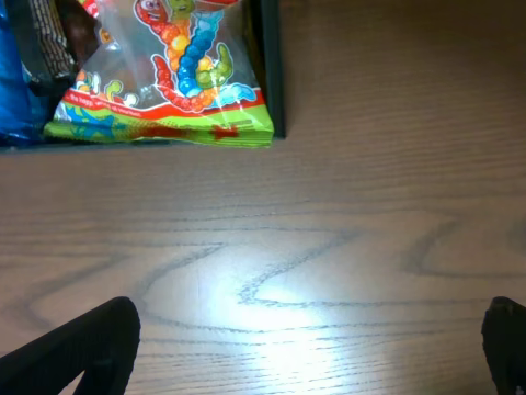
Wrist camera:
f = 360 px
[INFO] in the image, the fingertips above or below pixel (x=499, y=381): above
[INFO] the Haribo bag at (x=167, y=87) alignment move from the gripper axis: 7 cm to the left, then 5 cm up
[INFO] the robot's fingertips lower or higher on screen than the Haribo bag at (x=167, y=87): lower
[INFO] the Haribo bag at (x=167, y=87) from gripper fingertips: 15 cm
